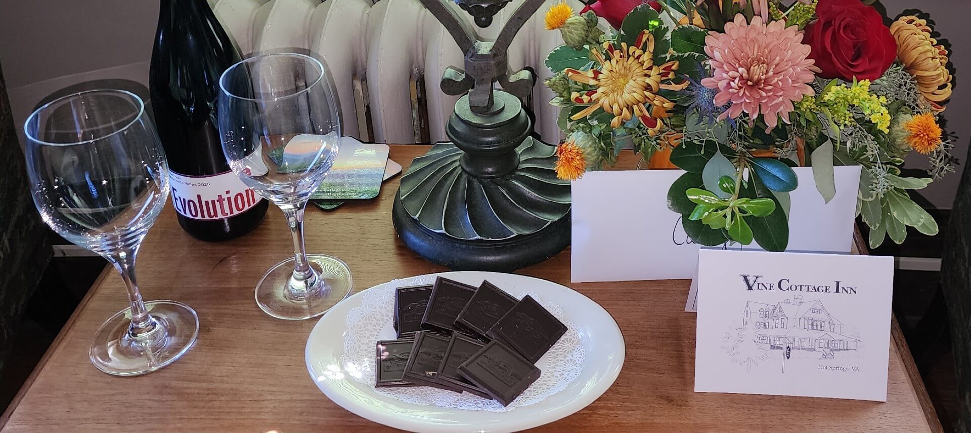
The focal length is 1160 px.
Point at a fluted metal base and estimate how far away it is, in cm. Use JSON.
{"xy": [481, 247], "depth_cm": 89.6}
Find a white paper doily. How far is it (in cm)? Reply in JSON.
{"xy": [382, 328], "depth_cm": 82.8}
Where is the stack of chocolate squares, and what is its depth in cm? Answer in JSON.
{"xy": [466, 340], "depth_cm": 79.4}
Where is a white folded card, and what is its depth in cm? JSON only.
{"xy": [659, 237], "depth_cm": 87.0}
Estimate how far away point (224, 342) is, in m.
0.854
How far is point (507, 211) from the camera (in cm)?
91.3
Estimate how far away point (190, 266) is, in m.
0.944
